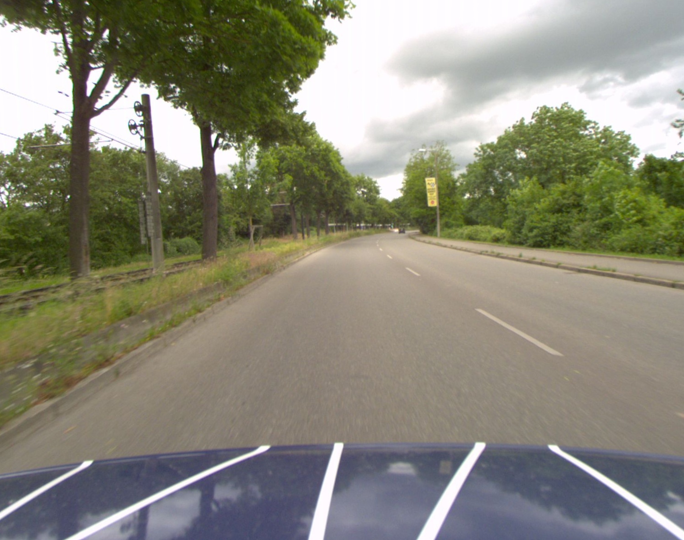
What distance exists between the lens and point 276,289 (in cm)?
1250

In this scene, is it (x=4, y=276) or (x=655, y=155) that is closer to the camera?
(x=4, y=276)

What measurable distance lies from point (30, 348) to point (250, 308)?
5.14 metres

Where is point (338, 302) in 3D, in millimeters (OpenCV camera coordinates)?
(-104, 735, 9975)

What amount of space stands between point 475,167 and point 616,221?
41.8m

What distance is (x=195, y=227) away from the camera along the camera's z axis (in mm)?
51124

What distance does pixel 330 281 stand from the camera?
14.1 metres

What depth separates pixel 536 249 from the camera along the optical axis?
22.7m

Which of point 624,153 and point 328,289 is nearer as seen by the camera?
point 328,289

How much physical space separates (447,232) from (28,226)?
40.7m

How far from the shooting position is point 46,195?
24.8 metres

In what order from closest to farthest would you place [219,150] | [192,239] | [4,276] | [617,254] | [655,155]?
[617,254] → [219,150] → [4,276] → [655,155] → [192,239]

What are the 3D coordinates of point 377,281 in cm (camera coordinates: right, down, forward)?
(114, 36, 1362)

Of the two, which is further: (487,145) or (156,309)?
(487,145)

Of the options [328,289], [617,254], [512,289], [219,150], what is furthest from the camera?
[219,150]

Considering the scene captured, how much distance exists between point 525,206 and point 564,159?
20356mm

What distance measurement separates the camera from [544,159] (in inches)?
1641

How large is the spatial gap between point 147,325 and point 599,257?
16424 millimetres

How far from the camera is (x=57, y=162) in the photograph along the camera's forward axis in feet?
82.1

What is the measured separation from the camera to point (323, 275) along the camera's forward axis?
51.8 feet

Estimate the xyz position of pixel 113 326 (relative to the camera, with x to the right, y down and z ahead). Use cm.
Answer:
(-322, 78, 595)

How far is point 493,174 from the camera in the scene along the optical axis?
50.5m

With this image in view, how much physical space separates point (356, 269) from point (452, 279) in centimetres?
536
